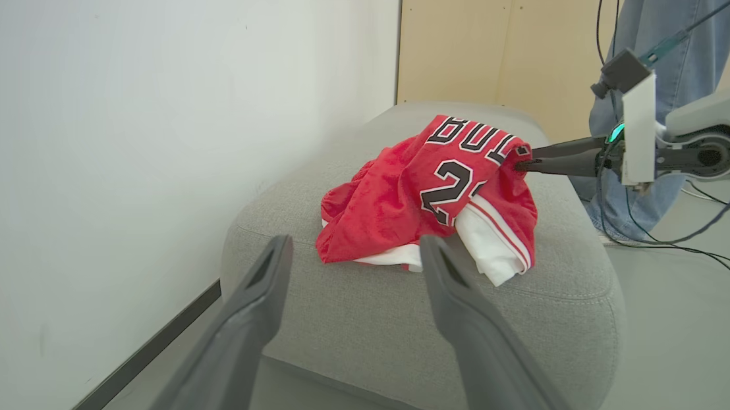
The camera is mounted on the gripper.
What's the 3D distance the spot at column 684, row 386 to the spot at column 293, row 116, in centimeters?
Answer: Around 116.8cm.
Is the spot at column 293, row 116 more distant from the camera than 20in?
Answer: Yes.
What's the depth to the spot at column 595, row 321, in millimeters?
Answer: Around 337mm.
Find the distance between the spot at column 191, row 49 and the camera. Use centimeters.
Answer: Around 64.5cm.
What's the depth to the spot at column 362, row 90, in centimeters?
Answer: Around 154.4cm.
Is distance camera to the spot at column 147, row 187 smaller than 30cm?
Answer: No.
